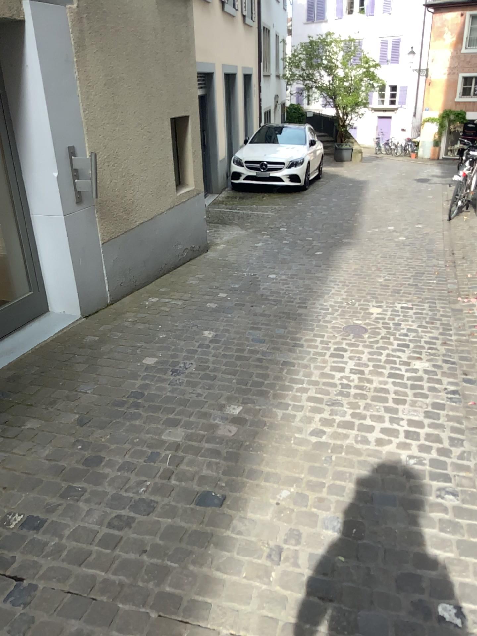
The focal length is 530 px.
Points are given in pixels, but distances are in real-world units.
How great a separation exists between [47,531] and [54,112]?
2.72 meters

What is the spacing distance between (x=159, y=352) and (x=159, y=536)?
1.69 m

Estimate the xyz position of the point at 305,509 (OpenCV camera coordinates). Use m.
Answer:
(0.28, 0.82, 2.16)

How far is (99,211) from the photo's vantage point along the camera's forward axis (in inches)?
165

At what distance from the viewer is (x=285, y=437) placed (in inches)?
105

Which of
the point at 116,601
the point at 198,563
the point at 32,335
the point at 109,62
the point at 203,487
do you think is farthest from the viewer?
the point at 109,62

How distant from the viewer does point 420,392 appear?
10.0ft

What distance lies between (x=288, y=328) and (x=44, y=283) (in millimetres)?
1881

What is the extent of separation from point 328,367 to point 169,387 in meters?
1.02

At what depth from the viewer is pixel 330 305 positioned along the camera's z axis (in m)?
4.41

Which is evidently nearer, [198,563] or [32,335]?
[198,563]

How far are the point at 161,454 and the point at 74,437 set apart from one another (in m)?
0.48

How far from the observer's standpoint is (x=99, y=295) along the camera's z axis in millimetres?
4344

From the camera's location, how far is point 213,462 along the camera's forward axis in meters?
2.46

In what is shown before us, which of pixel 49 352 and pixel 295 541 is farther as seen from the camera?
pixel 49 352

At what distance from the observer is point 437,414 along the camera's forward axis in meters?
2.83

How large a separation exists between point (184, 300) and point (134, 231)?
815 millimetres

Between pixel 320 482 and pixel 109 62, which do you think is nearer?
pixel 320 482

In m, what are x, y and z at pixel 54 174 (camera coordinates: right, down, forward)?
(-1.27, -0.95, 3.66)

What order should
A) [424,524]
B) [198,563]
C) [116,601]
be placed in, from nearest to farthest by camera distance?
1. [116,601]
2. [198,563]
3. [424,524]

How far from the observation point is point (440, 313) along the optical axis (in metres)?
4.22

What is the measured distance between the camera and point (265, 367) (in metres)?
3.39

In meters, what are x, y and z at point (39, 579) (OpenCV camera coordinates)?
(-0.69, 0.94, 1.84)
